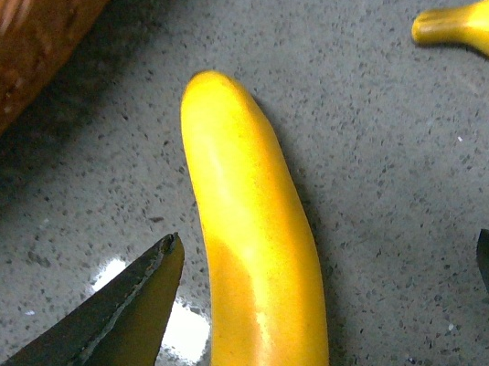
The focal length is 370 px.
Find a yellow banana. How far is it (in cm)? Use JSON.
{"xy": [269, 328], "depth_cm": 11.2}
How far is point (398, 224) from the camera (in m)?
0.159
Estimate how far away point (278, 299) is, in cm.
11.4
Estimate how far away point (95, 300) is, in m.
0.071
